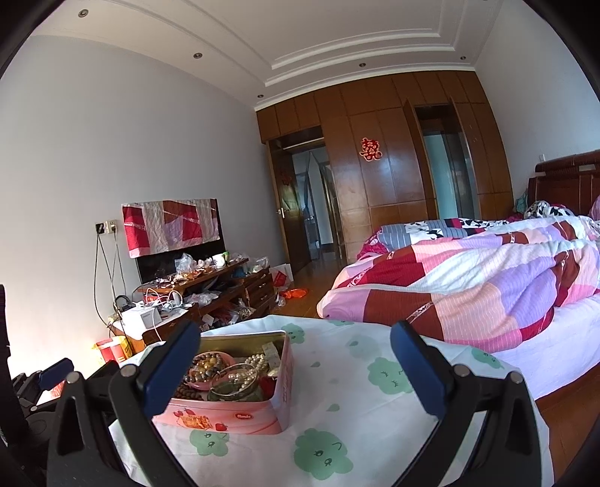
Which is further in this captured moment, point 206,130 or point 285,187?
point 285,187

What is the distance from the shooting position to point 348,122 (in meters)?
2.703

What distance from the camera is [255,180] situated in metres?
2.965

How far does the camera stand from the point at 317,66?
229.4cm

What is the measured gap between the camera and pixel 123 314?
1.000 m

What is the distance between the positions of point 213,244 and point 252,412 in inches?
74.36

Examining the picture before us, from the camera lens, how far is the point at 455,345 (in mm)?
218

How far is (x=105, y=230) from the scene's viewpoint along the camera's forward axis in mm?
1153

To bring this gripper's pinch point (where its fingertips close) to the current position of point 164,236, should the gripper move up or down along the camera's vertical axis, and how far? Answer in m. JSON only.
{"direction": "up", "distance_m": 0.178}

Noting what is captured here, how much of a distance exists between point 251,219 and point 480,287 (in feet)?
8.550

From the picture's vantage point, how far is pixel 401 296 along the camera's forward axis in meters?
0.508

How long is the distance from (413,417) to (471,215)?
345.0cm

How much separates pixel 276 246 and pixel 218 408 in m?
3.064

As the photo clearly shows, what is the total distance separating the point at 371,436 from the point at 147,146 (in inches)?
83.83

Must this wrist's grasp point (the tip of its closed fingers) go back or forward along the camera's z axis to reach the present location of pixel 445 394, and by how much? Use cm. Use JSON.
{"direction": "back", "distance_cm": 7.5}

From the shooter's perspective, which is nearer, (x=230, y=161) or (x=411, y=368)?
(x=411, y=368)

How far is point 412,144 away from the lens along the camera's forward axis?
2.430m

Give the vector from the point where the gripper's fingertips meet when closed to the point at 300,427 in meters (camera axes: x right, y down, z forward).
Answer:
(0.006, 0.133, 0.050)

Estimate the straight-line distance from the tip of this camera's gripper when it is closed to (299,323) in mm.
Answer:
290

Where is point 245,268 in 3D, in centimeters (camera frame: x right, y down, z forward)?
(-40.5, 10.9, 193.3)

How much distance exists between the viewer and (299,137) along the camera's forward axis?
3.311 m

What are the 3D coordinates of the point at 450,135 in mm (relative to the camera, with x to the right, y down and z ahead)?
(2365, -1798, 2472)

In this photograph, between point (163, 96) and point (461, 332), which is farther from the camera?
point (163, 96)

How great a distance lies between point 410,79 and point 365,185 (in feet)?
5.836

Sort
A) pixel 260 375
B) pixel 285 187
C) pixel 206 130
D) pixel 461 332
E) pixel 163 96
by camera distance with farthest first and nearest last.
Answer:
1. pixel 285 187
2. pixel 206 130
3. pixel 163 96
4. pixel 461 332
5. pixel 260 375

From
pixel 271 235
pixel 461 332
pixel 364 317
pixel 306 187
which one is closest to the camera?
pixel 461 332

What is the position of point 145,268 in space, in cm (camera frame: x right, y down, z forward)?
(-99.4, 8.1, 132.3)
